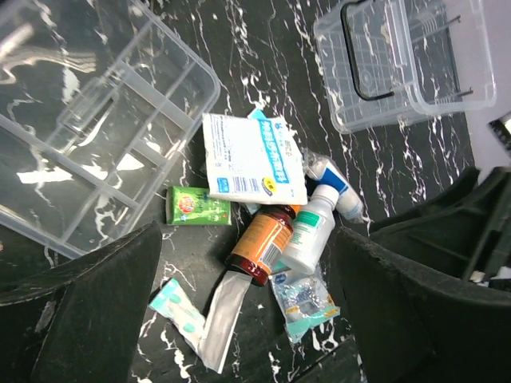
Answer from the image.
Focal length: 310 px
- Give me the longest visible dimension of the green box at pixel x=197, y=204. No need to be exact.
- Roughly 61 mm
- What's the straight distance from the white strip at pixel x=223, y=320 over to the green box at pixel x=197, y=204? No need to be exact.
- Roughly 110 mm
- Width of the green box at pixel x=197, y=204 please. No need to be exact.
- Roughly 34 mm
